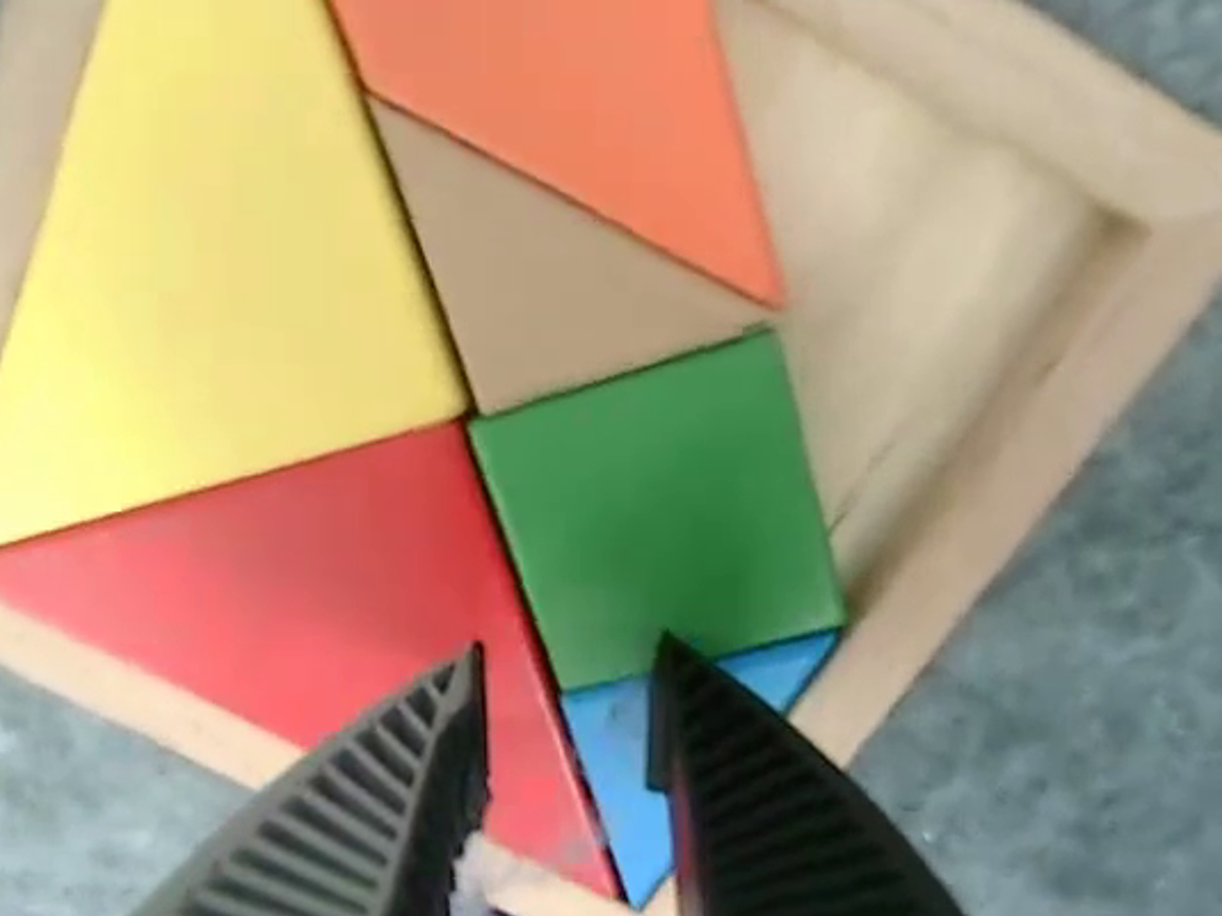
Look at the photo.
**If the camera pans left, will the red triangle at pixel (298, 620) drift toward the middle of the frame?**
yes

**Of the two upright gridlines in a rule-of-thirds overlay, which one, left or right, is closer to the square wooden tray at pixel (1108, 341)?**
right

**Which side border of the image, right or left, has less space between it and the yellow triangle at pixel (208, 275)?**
left

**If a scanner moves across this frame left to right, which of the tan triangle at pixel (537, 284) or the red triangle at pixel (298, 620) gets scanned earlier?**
the red triangle

